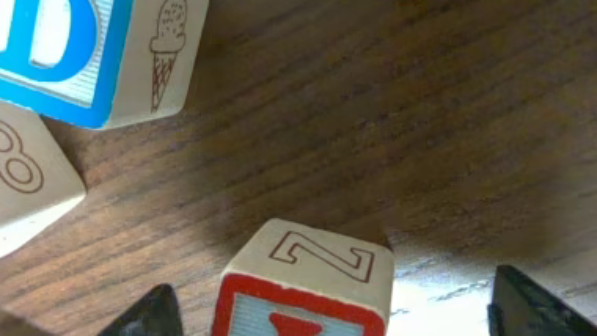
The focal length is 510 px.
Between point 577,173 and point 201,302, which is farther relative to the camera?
point 201,302

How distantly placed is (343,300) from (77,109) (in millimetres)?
56

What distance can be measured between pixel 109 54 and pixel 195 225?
0.049 m

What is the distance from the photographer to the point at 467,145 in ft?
0.345

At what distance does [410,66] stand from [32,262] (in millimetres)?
107

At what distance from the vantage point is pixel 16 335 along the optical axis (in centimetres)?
14.0

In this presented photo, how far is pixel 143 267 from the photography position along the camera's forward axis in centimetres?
12.8

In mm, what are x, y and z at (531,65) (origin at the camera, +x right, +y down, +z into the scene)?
(47, -21, 99)

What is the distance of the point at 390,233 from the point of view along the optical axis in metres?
0.113

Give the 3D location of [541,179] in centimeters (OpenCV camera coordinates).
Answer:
(5.0, 0.2, 10.3)

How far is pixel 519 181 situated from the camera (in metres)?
0.104

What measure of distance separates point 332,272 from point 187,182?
44 mm

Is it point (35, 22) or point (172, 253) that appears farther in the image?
point (172, 253)

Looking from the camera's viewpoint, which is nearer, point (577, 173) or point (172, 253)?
point (577, 173)

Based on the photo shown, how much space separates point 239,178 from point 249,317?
3.7 centimetres

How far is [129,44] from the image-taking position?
0.087m

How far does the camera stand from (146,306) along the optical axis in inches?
3.43

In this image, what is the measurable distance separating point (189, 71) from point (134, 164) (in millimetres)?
27

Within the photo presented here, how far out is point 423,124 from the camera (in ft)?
0.349

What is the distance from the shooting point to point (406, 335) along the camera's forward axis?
0.116 m

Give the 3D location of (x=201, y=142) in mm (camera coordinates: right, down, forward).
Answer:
(-22, -6, 118)
